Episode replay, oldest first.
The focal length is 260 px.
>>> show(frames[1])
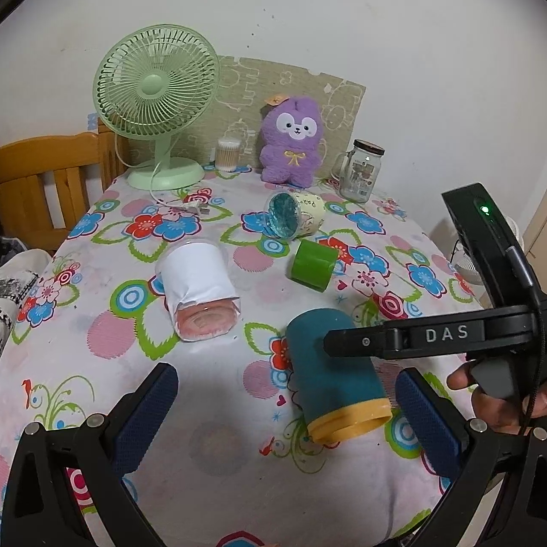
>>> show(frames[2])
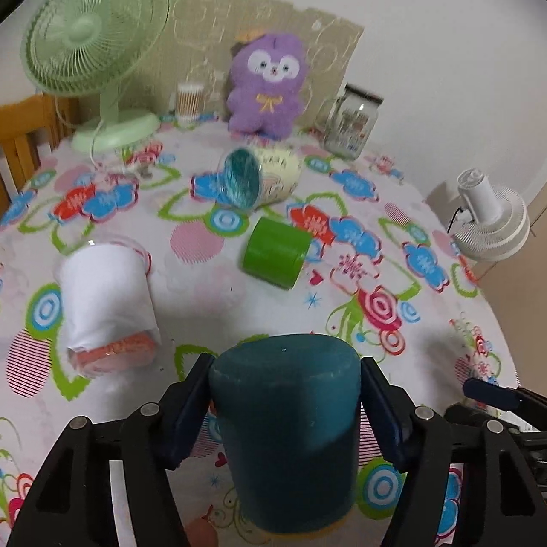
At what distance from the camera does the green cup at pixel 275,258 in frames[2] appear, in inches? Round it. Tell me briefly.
8 inches, roughly.

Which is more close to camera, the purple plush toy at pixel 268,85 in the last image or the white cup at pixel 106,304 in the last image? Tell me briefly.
The white cup, by the look of it.

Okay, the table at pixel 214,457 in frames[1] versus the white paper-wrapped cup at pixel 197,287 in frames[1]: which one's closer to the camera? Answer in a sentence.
The table is closer to the camera.

